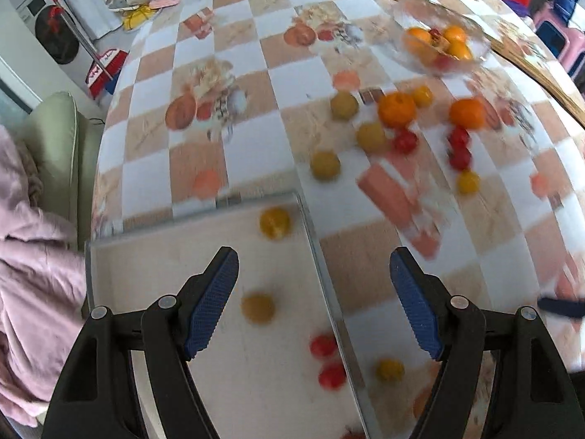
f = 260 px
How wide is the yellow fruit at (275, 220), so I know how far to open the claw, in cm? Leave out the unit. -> 2.3
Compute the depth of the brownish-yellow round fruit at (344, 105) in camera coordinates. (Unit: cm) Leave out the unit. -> 22.4
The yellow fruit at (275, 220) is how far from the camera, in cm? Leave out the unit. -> 18.4
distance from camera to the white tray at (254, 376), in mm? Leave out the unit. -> 155
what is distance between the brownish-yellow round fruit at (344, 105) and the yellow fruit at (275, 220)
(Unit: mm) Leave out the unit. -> 119
